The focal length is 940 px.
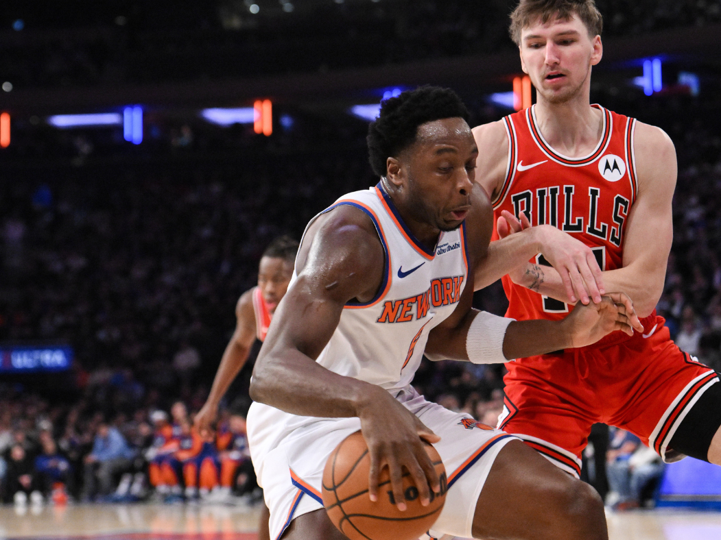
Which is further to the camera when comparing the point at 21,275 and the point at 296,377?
the point at 21,275

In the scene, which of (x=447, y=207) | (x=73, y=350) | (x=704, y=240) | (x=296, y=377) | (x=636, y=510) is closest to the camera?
(x=296, y=377)

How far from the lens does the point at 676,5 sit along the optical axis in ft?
63.4

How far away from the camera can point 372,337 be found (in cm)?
306

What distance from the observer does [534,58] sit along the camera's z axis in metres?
3.80

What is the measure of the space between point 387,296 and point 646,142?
1.53m

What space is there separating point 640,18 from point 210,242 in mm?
11119

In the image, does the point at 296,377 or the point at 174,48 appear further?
the point at 174,48

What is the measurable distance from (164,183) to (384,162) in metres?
22.4

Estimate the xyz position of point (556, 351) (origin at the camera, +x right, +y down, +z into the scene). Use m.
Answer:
(0.77, 0.32, 3.67)

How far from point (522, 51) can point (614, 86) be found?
1903cm

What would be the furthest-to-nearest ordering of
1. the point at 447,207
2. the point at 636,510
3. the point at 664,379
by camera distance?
the point at 636,510 → the point at 664,379 → the point at 447,207

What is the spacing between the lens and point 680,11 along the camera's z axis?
18956 millimetres

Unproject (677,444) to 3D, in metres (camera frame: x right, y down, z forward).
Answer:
(1.22, 0.67, 3.56)

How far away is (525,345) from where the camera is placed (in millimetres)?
3566

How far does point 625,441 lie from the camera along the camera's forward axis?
10.8 m

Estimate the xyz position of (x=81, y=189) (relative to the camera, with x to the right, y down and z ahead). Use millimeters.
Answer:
(-7399, -2140, 25331)

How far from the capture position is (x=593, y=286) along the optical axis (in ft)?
10.6

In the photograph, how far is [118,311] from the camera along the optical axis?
71.4 ft

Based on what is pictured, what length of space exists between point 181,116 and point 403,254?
22.6 m

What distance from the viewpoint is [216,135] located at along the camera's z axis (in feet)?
83.3

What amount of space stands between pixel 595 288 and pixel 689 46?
53.8 ft

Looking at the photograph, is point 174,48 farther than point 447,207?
Yes
